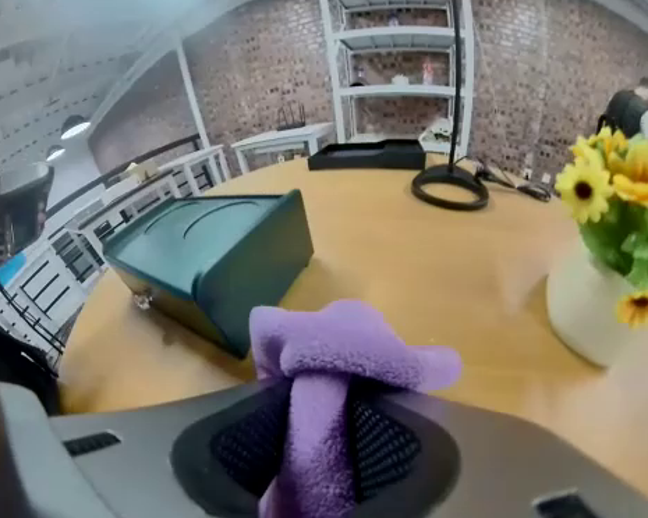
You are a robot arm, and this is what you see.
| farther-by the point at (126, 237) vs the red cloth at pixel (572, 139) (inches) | not visible |
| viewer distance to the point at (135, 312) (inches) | 8.3 |
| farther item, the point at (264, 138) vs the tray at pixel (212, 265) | point at (264, 138) |
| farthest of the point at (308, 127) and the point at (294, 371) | point at (308, 127) |
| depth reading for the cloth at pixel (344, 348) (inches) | 3.1 |
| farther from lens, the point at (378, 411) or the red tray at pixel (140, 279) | can't see any red tray |
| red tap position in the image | not visible |
